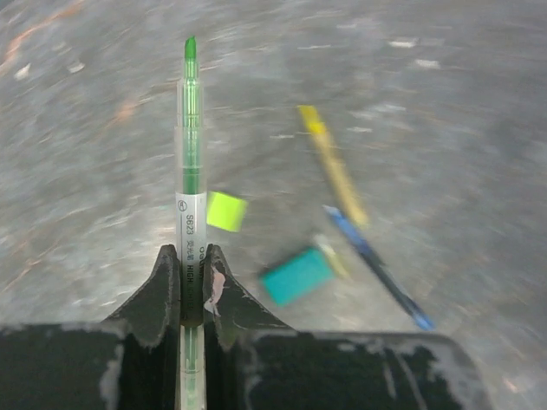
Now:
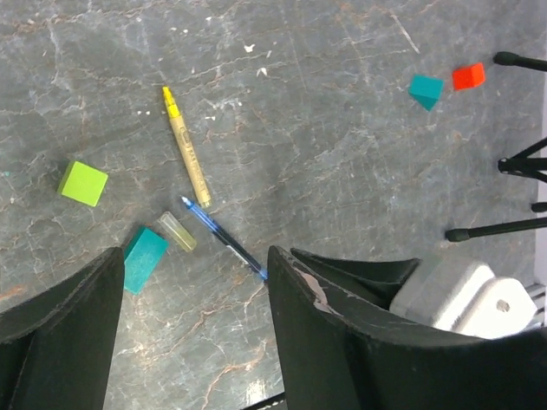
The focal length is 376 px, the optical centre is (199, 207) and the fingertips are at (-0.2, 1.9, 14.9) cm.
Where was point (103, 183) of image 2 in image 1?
[245, 210]
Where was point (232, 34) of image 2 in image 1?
[384, 34]
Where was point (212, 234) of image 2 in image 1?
[361, 256]
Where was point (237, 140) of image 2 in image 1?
[400, 150]
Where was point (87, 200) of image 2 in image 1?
[230, 227]
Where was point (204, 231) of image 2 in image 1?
[353, 251]
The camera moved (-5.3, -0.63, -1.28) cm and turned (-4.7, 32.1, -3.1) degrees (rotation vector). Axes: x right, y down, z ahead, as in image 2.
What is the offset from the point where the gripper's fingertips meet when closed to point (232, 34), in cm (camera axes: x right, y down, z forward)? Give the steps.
Match in image 1: (384, 34)
Lens distortion: small
With the camera's turn undone = (384, 34) rotated by (4.7, -32.1, 3.1) degrees = (172, 20)
Disparity in x = 172 - 232 = -60 px
Pixels from centre = 172 - 199 = -27 px
Depth = (focal length * move right - pixels from centre * move ahead) / disparity = (376 * (-5.3) - (-27) * (-1.28)) / (-60) = (-1992.8 - 34.56) / (-60) = -2027.36 / (-60) = 33.8 cm
Right of the camera = (x - centre x) * depth / focal length = (232 - 199) * 33.8 / 376 = 3.0 cm
Down from the camera = (y - centre y) * depth / focal length = (34 - 207) * 33.8 / 376 = -15.6 cm
From the fingertips = (right, down, depth) - fingertips = (3.0, -15.6, 33.8) - (-0.2, 1.9, 14.9) = (3.2, -17.5, 18.9) cm
Between the fingers? no
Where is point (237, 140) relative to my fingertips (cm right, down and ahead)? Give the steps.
Match in image 1: (400, 150)
Lens distortion: small
With the camera's turn undone = (400, 150) rotated by (4.7, -32.1, 3.1) degrees = (177, 130)
Disparity in x = 177 - 237 = -60 px
Pixels from centre = 177 - 199 = -22 px
Depth = (focal length * move right - pixels from centre * move ahead) / disparity = (376 * (-5.3) - (-22) * (-1.28)) / (-60) = (-1992.8 - 28.16) / (-60) = -2020.96 / (-60) = 33.7 cm
Right of the camera = (x - centre x) * depth / focal length = (237 - 199) * 33.7 / 376 = 3.4 cm
Down from the camera = (y - centre y) * depth / focal length = (140 - 207) * 33.7 / 376 = -6.0 cm
From the fingertips = (right, down, depth) - fingertips = (3.4, -6.0, 33.7) - (-0.2, 1.9, 14.9) = (3.6, -7.9, 18.8) cm
Between the fingers? no
